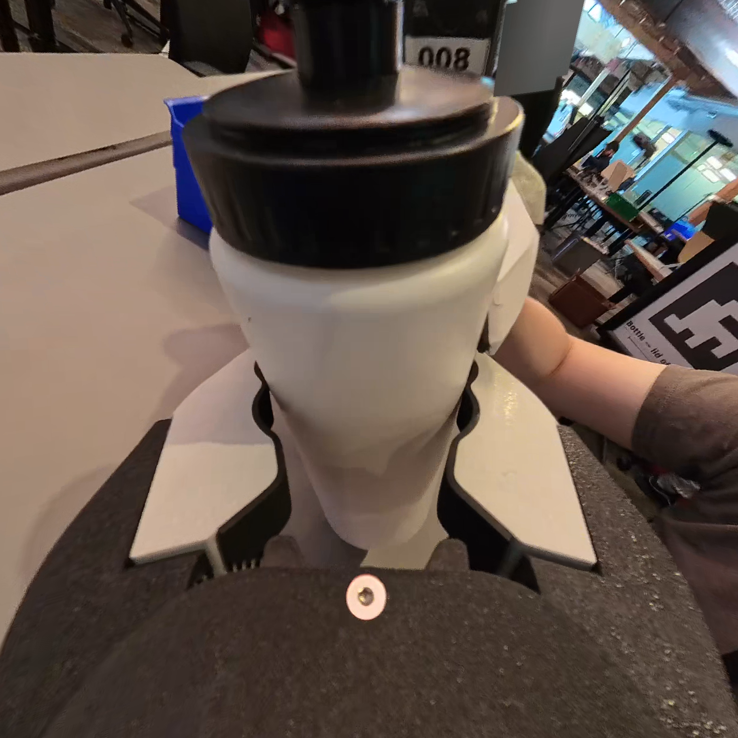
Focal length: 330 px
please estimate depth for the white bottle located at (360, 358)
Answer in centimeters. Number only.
6.7
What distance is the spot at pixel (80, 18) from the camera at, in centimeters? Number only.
199.7
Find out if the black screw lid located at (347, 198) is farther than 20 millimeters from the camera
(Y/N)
Y
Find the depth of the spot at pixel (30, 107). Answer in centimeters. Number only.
33.7
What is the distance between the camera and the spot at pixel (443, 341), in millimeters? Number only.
69
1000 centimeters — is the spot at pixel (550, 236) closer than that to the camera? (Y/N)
Y
